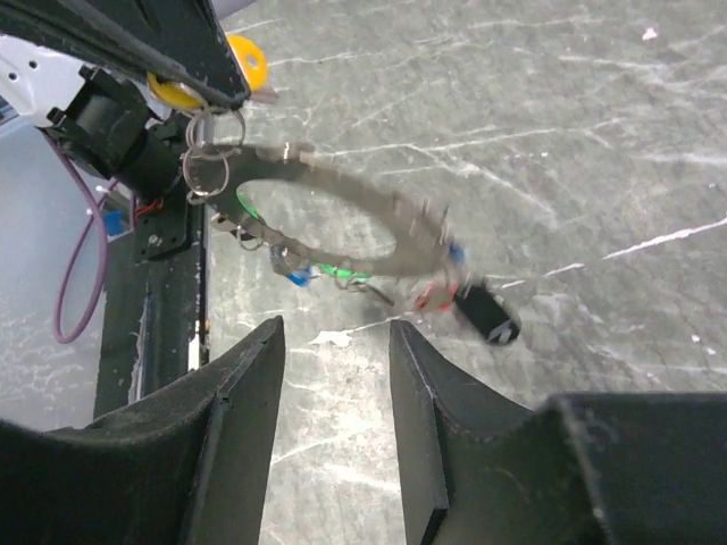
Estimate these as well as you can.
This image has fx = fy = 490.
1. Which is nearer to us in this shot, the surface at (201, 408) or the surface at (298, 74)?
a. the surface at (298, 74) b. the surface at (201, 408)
b. the surface at (201, 408)
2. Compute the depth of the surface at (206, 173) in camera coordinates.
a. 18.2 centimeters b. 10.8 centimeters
a. 18.2 centimeters
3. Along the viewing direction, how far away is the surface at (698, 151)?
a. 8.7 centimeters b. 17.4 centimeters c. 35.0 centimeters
c. 35.0 centimeters
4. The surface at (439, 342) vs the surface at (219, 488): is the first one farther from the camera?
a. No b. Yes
b. Yes
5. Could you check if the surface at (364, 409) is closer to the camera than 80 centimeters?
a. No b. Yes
b. Yes
